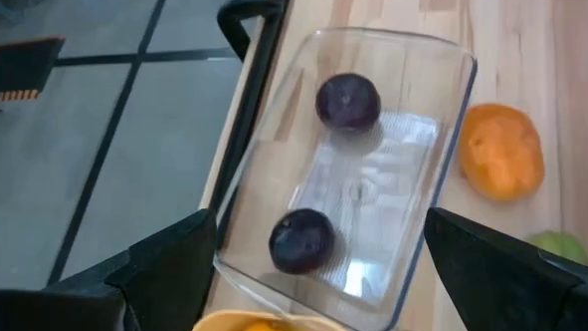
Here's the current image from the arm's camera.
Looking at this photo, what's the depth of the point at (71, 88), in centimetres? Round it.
about 199 centimetres

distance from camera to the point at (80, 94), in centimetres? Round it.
about 194 centimetres

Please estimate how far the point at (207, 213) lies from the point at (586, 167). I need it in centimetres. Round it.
about 34 centimetres

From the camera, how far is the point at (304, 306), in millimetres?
about 315 millimetres

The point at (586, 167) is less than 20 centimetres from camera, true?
no

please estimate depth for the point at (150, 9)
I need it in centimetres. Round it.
about 205 centimetres

